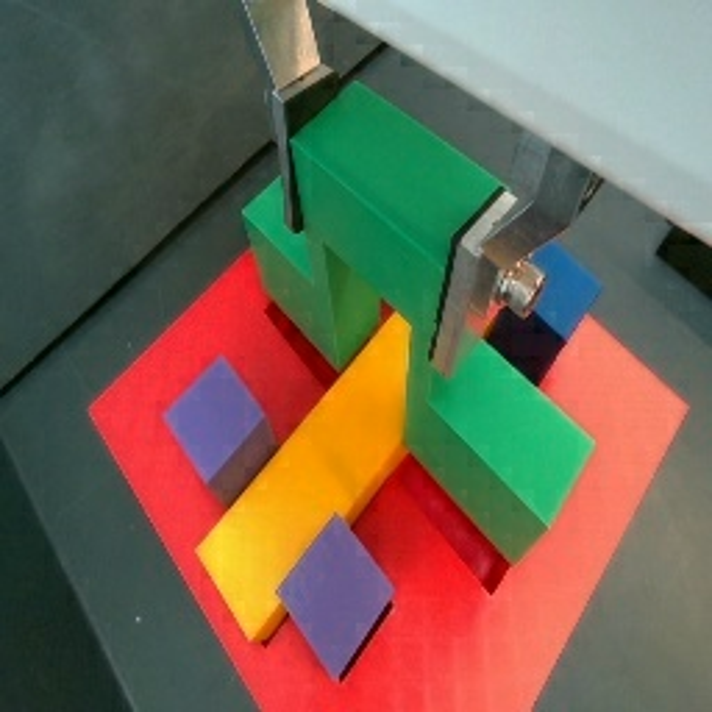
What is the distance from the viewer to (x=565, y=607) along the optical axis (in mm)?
197

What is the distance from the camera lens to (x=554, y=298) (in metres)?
0.189

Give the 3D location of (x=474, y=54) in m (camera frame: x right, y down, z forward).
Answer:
(0.019, -0.035, 0.066)

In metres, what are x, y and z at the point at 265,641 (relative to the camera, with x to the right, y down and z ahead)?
(-0.038, 0.098, 0.200)

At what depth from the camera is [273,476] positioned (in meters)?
0.191

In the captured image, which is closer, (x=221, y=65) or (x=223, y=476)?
(x=223, y=476)

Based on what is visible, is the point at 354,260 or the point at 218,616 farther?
the point at 218,616

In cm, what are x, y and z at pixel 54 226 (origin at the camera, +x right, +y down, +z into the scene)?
(-20.0, -6.8, 29.4)

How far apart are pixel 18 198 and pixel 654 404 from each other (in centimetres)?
39.5

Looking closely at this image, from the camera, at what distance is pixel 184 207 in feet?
1.103

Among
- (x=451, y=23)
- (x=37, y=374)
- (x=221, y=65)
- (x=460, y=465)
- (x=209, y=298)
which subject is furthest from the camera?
(x=221, y=65)

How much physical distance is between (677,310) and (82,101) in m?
0.432

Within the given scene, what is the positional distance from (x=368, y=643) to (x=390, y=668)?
0.012 meters

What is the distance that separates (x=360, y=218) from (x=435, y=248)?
0.028 metres

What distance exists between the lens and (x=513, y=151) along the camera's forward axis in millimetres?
366

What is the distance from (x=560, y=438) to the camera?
161 millimetres

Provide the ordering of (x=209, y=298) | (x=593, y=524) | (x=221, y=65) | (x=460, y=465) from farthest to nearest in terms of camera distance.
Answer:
(x=221, y=65)
(x=209, y=298)
(x=593, y=524)
(x=460, y=465)

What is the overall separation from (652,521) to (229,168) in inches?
13.74

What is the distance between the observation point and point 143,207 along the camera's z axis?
321 mm

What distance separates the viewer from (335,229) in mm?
156

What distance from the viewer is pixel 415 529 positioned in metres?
0.210

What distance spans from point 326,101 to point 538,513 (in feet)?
0.430

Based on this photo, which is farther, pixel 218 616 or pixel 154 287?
pixel 154 287
